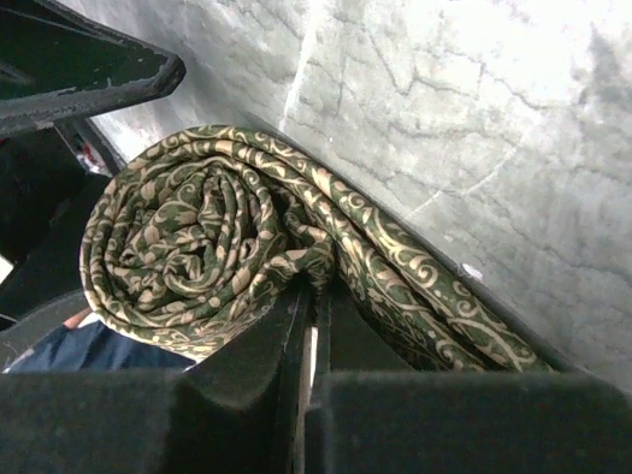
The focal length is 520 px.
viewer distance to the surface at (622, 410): 0.032m
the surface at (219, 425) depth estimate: 0.045m
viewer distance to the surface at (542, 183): 0.064m
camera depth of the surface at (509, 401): 0.032m
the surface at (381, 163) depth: 0.094m
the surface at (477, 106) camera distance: 0.065m
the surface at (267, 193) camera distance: 0.124m
